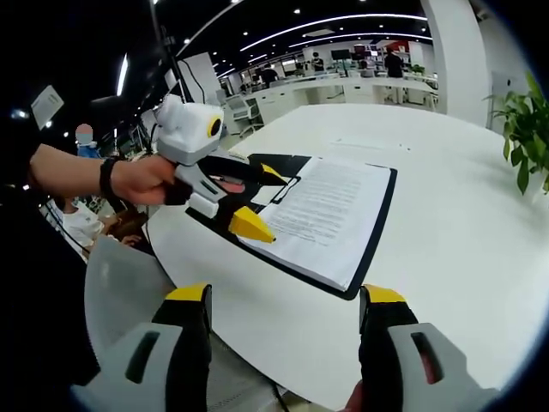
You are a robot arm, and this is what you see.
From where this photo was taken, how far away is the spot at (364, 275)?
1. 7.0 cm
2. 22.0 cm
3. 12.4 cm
2
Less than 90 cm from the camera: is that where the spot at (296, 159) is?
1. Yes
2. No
1
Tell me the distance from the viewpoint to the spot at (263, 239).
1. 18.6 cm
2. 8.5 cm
1
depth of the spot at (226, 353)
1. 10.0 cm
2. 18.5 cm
2
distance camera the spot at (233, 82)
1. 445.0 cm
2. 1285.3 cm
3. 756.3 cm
1
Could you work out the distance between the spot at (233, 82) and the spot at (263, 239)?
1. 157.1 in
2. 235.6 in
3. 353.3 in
2
